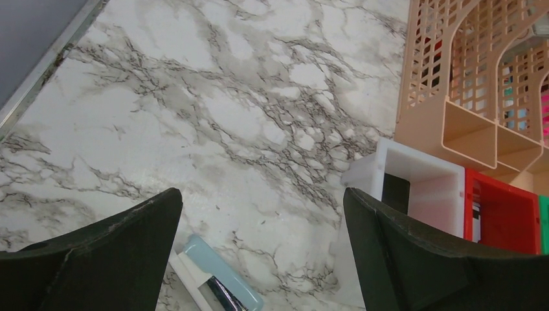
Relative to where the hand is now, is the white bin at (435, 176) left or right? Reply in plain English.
The side of the gripper that the white bin at (435, 176) is on is the right.
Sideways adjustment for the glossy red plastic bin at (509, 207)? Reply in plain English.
With respect to the gripper tips, the lateral displacement of the glossy red plastic bin at (509, 207) is 324 millimeters right.
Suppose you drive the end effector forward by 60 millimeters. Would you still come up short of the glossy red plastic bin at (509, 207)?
Yep.
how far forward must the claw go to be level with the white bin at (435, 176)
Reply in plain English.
In the pointing direction, the distance still to close between the jaws and the white bin at (435, 176) is 128 millimeters.
